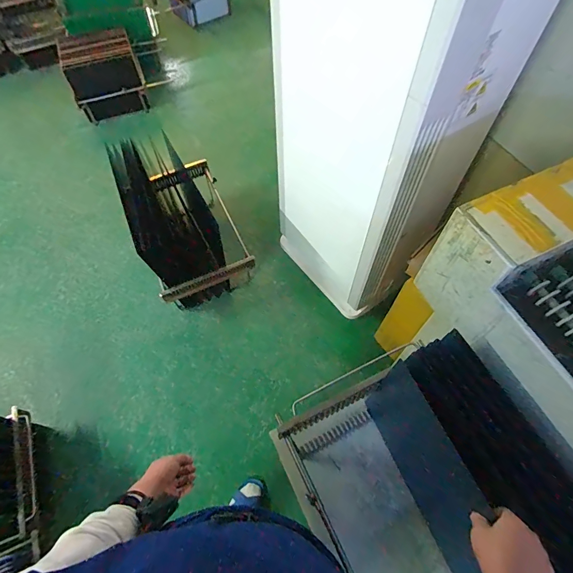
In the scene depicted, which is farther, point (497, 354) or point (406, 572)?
point (406, 572)

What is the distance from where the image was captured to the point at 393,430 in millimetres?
1005

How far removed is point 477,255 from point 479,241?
3.0 centimetres

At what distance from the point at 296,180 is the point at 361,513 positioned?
1138 millimetres

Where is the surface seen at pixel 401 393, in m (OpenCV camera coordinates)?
(0.317, 0.295, 1.008)

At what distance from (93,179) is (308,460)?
6.927ft

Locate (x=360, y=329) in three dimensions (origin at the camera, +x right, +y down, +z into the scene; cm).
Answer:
(36.0, 21.0, 177.4)

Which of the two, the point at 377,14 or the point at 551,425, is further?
the point at 377,14

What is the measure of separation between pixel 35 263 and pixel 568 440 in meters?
2.320

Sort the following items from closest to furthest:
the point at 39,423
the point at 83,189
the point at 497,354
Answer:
the point at 497,354 → the point at 39,423 → the point at 83,189

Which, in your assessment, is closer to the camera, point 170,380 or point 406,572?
point 406,572

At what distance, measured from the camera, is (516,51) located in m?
0.840

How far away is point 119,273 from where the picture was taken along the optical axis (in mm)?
1937

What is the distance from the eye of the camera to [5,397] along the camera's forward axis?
1.611 metres

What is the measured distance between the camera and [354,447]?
1.001 metres

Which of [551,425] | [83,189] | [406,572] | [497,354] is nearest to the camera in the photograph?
[551,425]

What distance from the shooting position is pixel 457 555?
837mm

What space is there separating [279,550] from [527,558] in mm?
346

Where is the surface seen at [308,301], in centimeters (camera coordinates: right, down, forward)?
(11.5, 7.5, 186.5)

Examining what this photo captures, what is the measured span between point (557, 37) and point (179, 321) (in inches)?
66.83

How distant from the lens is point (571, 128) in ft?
3.282

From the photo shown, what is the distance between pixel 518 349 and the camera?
67.2 centimetres

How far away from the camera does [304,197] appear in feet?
4.791
